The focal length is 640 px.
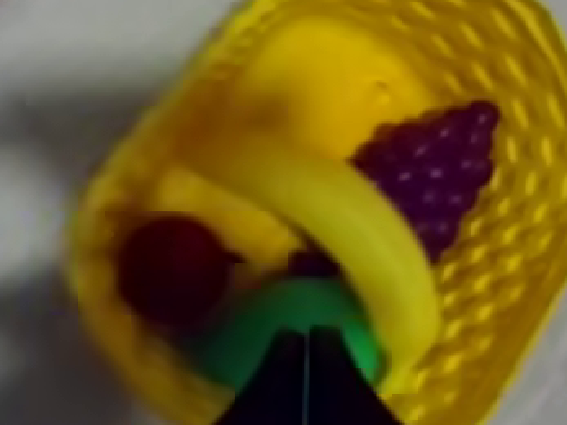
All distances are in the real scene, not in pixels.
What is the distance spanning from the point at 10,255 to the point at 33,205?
0.03m

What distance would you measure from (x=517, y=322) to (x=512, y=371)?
0.03m

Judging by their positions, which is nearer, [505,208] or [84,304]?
[84,304]

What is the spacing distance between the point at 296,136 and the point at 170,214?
0.08m

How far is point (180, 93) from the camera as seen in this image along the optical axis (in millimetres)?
193

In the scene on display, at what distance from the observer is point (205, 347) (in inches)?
10.56

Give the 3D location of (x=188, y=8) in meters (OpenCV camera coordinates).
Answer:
(-0.047, -0.100, 0.300)

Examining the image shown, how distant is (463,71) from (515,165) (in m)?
0.06

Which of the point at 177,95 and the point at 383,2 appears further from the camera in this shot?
the point at 383,2

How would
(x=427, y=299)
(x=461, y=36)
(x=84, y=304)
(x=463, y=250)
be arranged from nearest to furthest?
(x=84, y=304) < (x=427, y=299) < (x=461, y=36) < (x=463, y=250)

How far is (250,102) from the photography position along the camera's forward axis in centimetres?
30.6

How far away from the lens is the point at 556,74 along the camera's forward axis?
26.7 cm

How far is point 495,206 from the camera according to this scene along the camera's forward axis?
0.32 m

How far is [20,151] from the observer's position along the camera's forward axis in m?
0.28

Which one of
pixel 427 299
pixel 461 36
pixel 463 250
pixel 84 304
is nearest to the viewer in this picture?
pixel 84 304

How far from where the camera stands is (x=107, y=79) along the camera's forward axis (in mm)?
288

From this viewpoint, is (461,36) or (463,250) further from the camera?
(463,250)

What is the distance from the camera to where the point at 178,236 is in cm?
26.7

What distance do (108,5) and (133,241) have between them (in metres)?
0.12

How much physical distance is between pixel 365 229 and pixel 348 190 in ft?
0.06

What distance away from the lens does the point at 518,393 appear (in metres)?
0.37

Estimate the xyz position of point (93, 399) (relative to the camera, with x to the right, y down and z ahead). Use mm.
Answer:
(-92, 89, 287)

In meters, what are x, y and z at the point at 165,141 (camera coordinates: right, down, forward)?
(-0.045, -0.027, 0.240)
